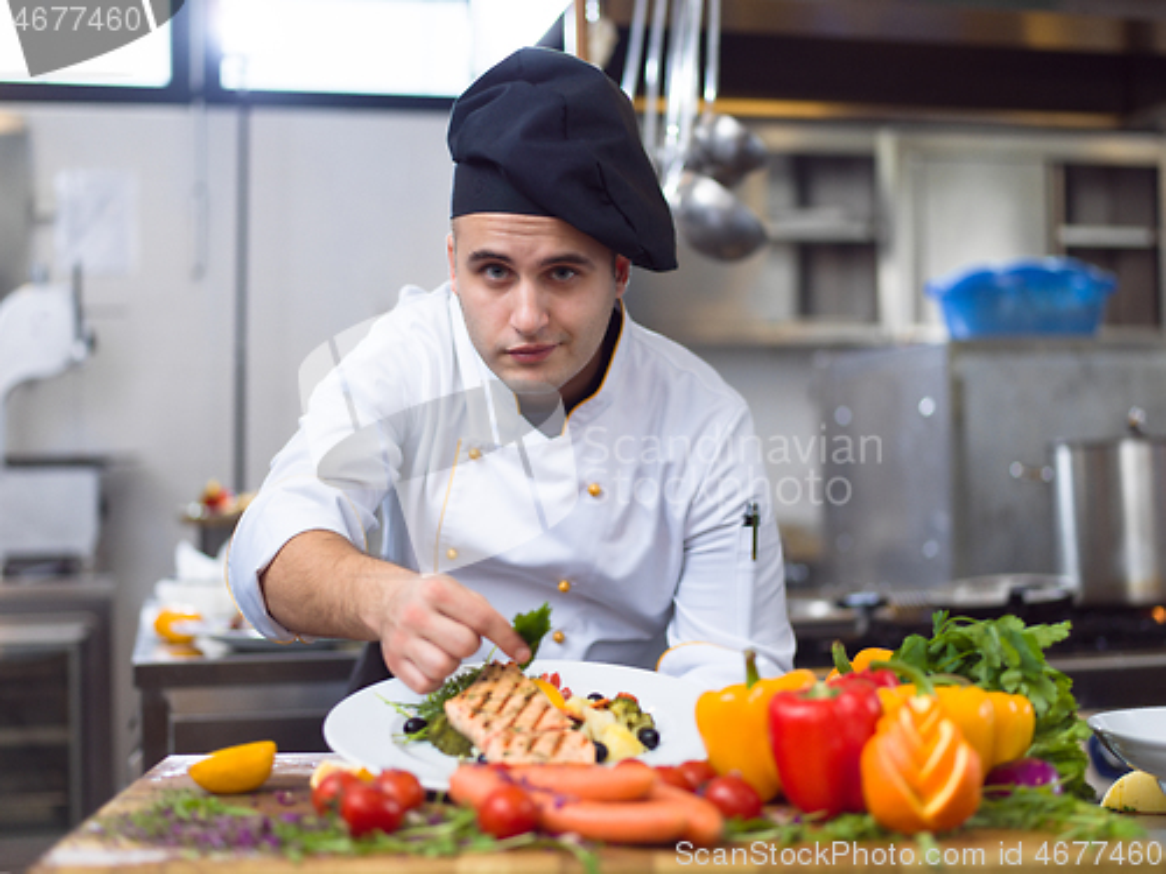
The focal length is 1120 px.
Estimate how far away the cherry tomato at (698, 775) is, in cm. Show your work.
Edge pixels: (680, 763), (704, 787)
Actual size ≈ 2.8 cm
Apparent size = √((704 - 680)² + (787 - 763)²) = 34 px
Depth = focal length · actual size / apparent size = 1120 · 2.8 / 34 = 92.2 cm
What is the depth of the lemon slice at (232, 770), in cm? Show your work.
Edge pixels: (188, 772), (275, 754)
Actual size ≈ 7.7 cm
Apparent size = √((275 - 188)² + (772 - 754)²) = 89 px
Depth = focal length · actual size / apparent size = 1120 · 7.7 / 89 = 96.9 cm
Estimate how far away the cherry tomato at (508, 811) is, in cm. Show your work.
Edge pixels: (476, 812), (539, 812)
Actual size ≈ 4.5 cm
Apparent size = 539 - 476 = 63 px
Depth = focal length · actual size / apparent size = 1120 · 4.5 / 63 = 80.0 cm
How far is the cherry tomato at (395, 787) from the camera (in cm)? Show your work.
Edge pixels: (381, 771), (422, 804)
Actual size ≈ 3.9 cm
Apparent size = √((422 - 381)² + (804 - 771)²) = 53 px
Depth = focal length · actual size / apparent size = 1120 · 3.9 / 53 = 82.4 cm
